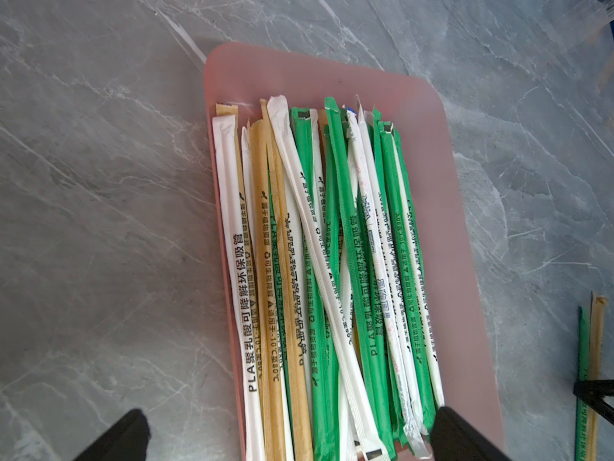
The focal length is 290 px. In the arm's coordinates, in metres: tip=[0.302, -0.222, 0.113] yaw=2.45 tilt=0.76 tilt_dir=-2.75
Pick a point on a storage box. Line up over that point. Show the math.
Storage box: at (466, 318)
Going straight down, the gripper lands at: (231, 374)
Offset right in the image ≈ 0.179 m
Offset up in the image ≈ 0.030 m
Image right, in the arm's axes = (cos(yaw), sin(yaw)) = (cos(2.45), sin(2.45)) = (-0.770, 0.638)
Image up, in the arm's axes = (-sin(yaw), cos(yaw)) = (-0.638, -0.770)
Move = offset right × image right + offset up × image up = 0.179 × (-0.770, 0.638) + 0.030 × (-0.638, -0.770) = (-0.157, 0.091) m
Goal = tip + move = (0.302, -0.222) + (-0.157, 0.091) = (0.145, -0.131) m
Length of the move = √((-0.157)² + 0.091²) = 0.181 m
Lined up before the move (within 0.02 m)? 0.181 ≥ 0.02, so no
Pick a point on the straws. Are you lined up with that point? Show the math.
Straws: at (335, 295)
Going straight down, the gripper lands at: (231, 374)
Offset right in the image ≈ 0.062 m
Offset up in the image ≈ 0.045 m
Image right, in the arm's axes = (cos(yaw), sin(yaw)) = (cos(2.45), sin(2.45)) = (-0.770, 0.638)
Image up, in the arm's axes = (-sin(yaw), cos(yaw)) = (-0.638, -0.770)
Move = offset right × image right + offset up × image up = 0.062 × (-0.770, 0.638) + 0.045 × (-0.638, -0.770) = (-0.076, 0.005) m
Goal = tip + move = (0.302, -0.222) + (-0.076, 0.005) = (0.226, -0.217) m
Length of the move = √((-0.076)² + 0.005²) = 0.076 m
Lined up (within 0.02 m)? 0.076 ≥ 0.02, so no
